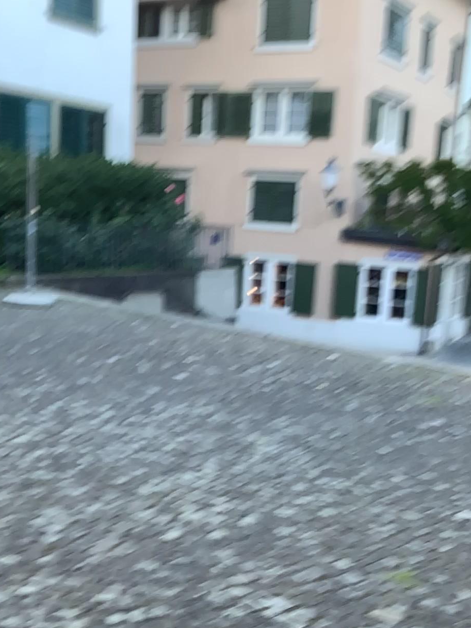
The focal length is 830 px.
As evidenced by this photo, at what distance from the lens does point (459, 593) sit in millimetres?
3205

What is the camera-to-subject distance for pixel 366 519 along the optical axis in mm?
3981

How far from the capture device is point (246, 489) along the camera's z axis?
14.1 ft

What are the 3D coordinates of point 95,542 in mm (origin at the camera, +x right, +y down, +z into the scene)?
(-563, 927, 3340)

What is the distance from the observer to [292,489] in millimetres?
4364

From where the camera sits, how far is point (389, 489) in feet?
14.9

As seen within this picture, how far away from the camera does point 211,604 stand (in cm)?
287

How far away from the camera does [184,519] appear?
372cm

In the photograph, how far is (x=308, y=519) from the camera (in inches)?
153

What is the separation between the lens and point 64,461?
4.41m
